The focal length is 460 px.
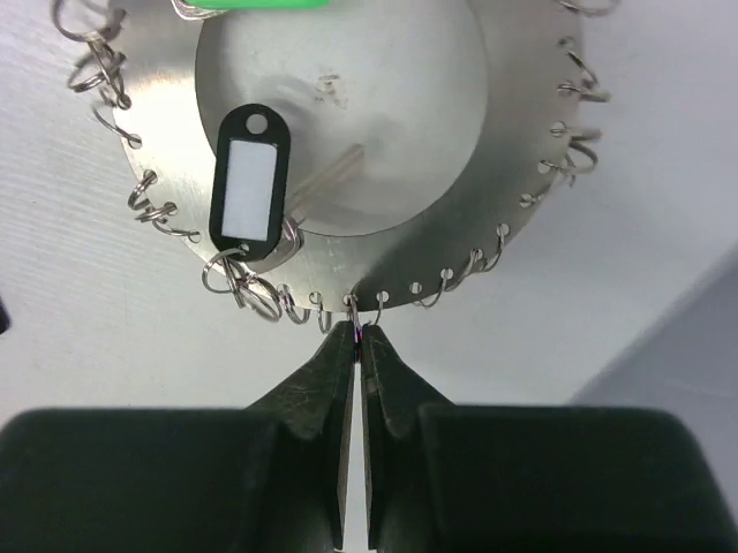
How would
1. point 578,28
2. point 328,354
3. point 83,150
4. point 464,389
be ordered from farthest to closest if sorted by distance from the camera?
point 464,389, point 83,150, point 578,28, point 328,354

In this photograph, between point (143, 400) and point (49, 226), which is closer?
point (49, 226)

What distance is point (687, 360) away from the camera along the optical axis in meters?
0.237

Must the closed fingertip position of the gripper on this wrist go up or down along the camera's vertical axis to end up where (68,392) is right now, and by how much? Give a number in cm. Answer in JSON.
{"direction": "down", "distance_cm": 4.5}

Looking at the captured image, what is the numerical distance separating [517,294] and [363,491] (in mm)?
186

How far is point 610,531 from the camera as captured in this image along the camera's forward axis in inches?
1.12

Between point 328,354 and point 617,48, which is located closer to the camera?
point 328,354

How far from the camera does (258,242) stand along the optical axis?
0.502 ft

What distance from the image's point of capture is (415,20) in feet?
0.465

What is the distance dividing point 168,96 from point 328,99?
5.3cm

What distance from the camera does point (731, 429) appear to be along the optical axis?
9.32 inches

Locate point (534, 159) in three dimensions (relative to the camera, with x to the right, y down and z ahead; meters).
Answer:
(0.061, -0.042, 0.165)

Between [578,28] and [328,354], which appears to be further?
[578,28]

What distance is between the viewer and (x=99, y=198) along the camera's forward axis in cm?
17.6

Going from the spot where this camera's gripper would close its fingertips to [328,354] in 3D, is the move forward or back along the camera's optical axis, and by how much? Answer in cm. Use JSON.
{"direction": "back", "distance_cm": 3.9}

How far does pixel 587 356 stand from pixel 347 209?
149 millimetres

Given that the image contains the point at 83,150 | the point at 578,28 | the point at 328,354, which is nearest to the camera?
the point at 328,354

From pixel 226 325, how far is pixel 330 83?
4.79 inches

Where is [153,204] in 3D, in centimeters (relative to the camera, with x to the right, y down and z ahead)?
(-8.0, -2.6, 16.9)

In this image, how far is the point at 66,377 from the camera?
0.773 ft

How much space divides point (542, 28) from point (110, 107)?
146 mm

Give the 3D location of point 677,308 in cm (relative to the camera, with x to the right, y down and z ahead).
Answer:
(14.8, 1.6, 21.4)

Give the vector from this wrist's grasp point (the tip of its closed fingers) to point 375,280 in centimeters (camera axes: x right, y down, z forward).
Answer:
(0.6, -1.6, 3.6)

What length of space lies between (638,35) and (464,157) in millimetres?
66

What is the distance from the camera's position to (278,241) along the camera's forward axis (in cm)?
15.4

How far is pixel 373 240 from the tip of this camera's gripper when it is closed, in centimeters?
4.6

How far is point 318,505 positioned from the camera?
6.0cm
